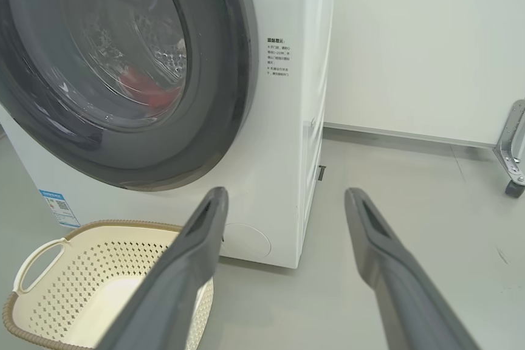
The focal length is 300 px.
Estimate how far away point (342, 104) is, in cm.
96.4
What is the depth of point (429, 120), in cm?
91.5
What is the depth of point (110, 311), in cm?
54.2
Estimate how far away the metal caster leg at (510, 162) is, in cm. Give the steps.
Actual size ≈ 23.5 cm
Edge pixels: (510, 113), (511, 196)
Apparent size = √((511 - 510)² + (196 - 113)²) = 83 px
Distance from the camera = focal length × actual size / apparent size = 300 × 23.5 / 83 = 84.9 cm
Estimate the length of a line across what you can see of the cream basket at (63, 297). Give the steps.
Actual size ≈ 21.7 cm
Edge pixels: (31, 342), (120, 220)
Apparent size = √((120 - 31)² + (342 - 220)²) = 151 px
